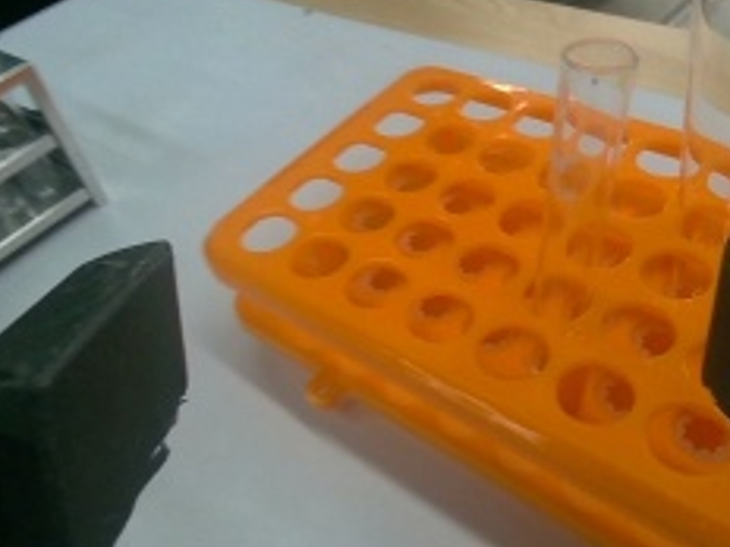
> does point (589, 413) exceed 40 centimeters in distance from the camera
No.
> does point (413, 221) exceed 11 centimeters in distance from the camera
Yes.
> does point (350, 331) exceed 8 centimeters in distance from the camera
Yes.
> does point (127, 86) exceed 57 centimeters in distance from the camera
No.
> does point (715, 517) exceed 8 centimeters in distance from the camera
Yes.
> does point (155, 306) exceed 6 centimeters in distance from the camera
Yes.
